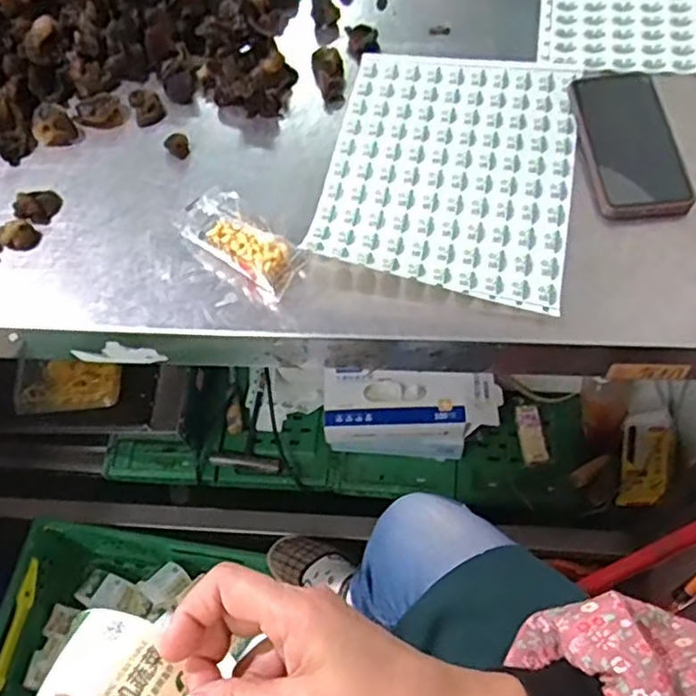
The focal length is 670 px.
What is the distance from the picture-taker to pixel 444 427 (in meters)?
1.012

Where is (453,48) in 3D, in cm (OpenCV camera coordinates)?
(10.4, -28.8, 71.7)

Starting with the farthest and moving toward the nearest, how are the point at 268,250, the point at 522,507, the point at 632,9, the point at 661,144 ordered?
the point at 522,507 → the point at 632,9 → the point at 661,144 → the point at 268,250

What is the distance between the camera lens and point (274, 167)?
2.108 ft

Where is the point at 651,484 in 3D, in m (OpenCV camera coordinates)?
(0.453, 0.210, 0.988)

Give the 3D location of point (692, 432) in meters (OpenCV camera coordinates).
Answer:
(0.512, 0.132, 0.997)

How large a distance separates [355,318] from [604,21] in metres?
0.423

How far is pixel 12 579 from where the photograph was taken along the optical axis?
1050 millimetres

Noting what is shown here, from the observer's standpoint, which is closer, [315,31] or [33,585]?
[315,31]

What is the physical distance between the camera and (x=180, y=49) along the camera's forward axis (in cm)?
69.4

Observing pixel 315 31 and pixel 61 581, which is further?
pixel 61 581

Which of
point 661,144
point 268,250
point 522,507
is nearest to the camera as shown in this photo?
point 268,250

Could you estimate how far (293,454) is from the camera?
1.104 metres

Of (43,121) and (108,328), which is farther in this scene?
(43,121)

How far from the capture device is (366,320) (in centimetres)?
54.8

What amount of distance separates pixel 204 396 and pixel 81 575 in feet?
1.382

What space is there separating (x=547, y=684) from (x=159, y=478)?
0.906m

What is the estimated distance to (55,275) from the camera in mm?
591

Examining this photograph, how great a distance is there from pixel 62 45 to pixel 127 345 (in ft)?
1.104

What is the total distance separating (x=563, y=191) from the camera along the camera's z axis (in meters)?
0.596

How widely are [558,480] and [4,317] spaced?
0.816m

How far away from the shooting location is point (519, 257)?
56.6 cm

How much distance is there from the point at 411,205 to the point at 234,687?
437 mm
